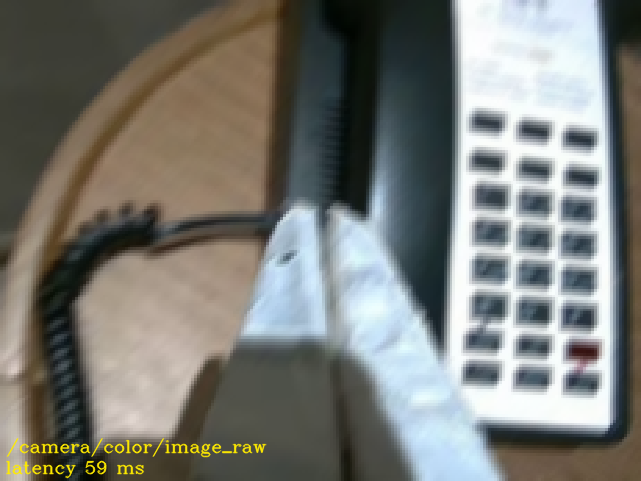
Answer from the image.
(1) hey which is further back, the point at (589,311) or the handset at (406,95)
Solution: point at (589,311)
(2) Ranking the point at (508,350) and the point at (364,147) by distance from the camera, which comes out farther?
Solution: point at (508,350)
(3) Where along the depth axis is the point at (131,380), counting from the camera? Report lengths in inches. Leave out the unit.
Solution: 10.0
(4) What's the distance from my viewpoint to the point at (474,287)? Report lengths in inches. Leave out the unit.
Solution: 10.3
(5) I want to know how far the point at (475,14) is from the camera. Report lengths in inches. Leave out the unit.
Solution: 11.3
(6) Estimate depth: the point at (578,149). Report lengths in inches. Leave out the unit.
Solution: 11.3
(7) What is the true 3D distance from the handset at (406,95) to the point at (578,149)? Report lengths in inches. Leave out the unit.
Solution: 3.9
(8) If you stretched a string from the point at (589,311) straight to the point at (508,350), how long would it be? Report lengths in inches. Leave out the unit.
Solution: 1.6
